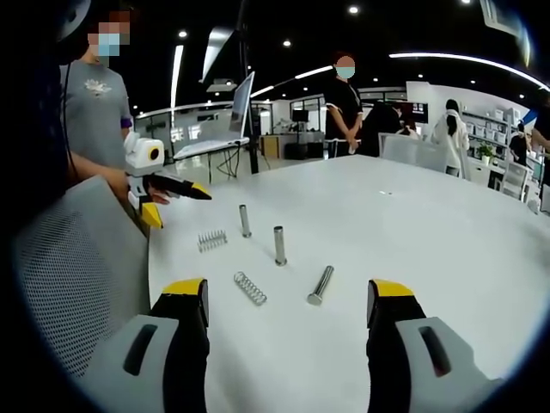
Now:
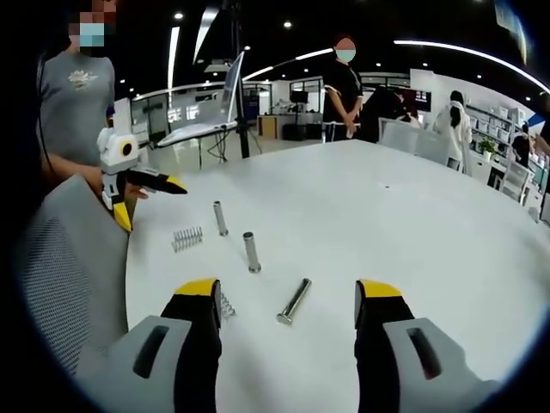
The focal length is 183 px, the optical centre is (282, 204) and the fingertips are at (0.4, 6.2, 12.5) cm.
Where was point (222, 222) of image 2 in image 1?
[246, 224]
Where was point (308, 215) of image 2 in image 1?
[323, 218]
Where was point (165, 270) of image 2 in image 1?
[191, 269]
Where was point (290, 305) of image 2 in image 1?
[318, 287]
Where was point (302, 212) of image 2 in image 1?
[318, 216]
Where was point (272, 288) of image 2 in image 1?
[299, 277]
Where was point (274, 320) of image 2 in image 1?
[304, 301]
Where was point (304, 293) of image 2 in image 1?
[329, 277]
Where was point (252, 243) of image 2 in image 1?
[280, 237]
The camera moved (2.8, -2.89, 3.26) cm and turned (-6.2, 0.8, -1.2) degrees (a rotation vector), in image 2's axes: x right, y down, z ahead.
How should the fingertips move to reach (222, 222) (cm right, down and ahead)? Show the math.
Same point in image 1: (246, 224)
Lens distortion: too large to triangulate
Depth by eye ≈ 27.3 cm
Right of the camera ≈ -9.3 cm
Down from the camera ≈ 2.8 cm
Offset = (right, down, depth) - fingertips = (-9.3, 2.8, 27.3) - (0.4, 6.2, 12.5) = (-9.7, -3.4, 14.8) cm
Between the fingers? no
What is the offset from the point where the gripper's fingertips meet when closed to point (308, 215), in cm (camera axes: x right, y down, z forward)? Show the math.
Same point in image 1: (323, 218)
Lens distortion: small
Corrected for the turn = (323, 218) rotated by (6.2, -0.8, 1.2) degrees = (320, 199)
Shift in y = 199 - 215 = -16 px
Pixels from centre = 199 - 204 = -5 px
Depth = (focal length × move down - pixels from centre × move ahead) / shift = (183 × (-2.89) - (-5) × 3.26) / (-16) = (-528.87 - (-16.3)) / (-16) = -512.57 / (-16) = 32.0 cm
Right of the camera = (x - centre x) × depth / focal length = (308 - 282) × 32.0 / 183 = 4.5 cm
Down from the camera = (y - centre y) × depth / focal length = (215 - 204) × 32.0 / 183 = 1.9 cm
Offset = (right, down, depth) - fingertips = (4.5, 1.9, 32.0) - (0.4, 6.2, 12.5) = (4.1, -4.3, 19.5) cm
Between the fingers? no
